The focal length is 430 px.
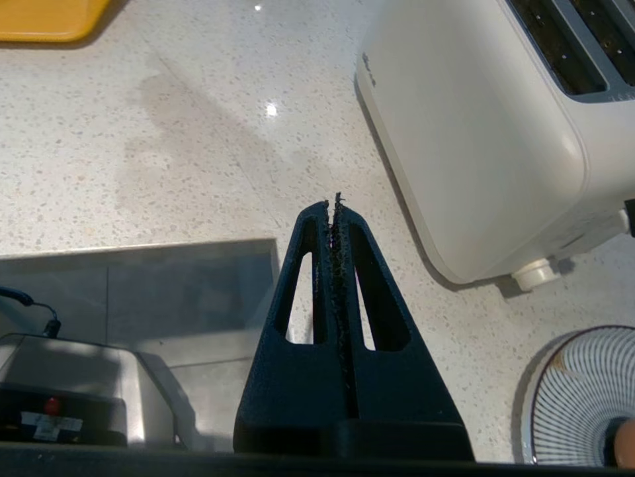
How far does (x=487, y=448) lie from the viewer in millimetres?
310

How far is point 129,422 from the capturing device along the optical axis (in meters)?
0.787

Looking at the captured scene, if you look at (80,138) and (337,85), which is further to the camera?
(337,85)

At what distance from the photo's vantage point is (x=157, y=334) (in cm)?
107.5

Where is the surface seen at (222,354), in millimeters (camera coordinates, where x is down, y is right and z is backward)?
(297, -246, -1089)

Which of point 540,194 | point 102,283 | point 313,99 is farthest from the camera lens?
point 102,283

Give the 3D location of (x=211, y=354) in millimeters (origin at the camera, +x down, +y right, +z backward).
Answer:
(298, -272, -1084)

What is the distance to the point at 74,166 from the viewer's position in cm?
32.3

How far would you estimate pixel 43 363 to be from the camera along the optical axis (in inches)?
31.37

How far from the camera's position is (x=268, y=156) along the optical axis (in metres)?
0.364

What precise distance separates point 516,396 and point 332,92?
0.299 metres

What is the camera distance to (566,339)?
12.74 inches

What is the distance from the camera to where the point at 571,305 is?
1.219 feet

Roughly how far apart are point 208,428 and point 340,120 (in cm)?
88.6

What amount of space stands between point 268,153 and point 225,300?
843 mm

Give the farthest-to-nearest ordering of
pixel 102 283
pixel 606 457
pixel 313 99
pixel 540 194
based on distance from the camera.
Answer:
pixel 102 283 > pixel 313 99 > pixel 606 457 > pixel 540 194

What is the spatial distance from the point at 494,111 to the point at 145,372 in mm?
830

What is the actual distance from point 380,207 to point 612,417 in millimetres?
232

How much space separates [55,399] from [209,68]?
2.367ft

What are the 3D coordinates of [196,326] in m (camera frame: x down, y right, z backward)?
(0.231, -0.317, -1.103)

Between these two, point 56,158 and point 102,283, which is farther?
point 102,283

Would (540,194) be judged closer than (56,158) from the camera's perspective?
Yes

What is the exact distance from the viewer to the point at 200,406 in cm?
103.1
